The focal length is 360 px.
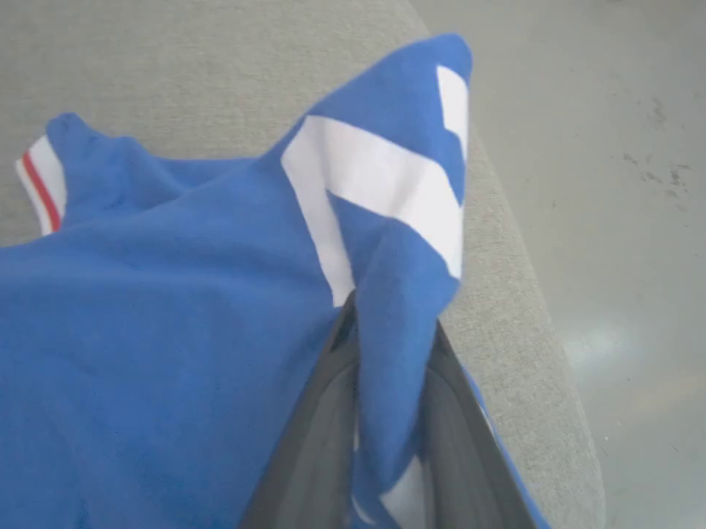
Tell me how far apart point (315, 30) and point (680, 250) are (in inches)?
29.65

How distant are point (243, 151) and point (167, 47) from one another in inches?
3.32

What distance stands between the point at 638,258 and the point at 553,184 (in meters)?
0.199

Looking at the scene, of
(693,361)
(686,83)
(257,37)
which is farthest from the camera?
(686,83)

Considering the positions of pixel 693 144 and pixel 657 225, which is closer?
pixel 657 225

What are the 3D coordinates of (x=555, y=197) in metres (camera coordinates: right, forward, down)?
(0.368, 0.629, -0.122)

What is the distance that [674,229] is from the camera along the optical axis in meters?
0.637

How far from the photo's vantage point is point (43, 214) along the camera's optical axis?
6.43 inches

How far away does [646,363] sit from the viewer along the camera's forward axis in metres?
0.528

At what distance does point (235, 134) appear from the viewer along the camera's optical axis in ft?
0.653

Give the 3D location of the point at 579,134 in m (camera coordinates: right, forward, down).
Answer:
(0.455, 0.689, -0.260)

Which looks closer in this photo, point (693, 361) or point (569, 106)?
point (693, 361)

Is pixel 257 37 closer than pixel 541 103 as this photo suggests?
Yes

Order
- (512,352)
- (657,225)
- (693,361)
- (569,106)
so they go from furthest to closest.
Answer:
(569,106) → (657,225) → (693,361) → (512,352)

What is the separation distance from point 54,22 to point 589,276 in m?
0.697

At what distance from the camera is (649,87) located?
77.1 cm

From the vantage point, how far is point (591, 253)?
1.951 feet

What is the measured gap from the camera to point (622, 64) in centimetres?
78.7

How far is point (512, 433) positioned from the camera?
0.185 m

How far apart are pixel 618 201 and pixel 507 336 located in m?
0.620

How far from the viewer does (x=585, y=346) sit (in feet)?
1.739

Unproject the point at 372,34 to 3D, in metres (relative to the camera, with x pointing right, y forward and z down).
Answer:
(0.014, 0.244, -0.158)

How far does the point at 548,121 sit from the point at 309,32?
2.087ft
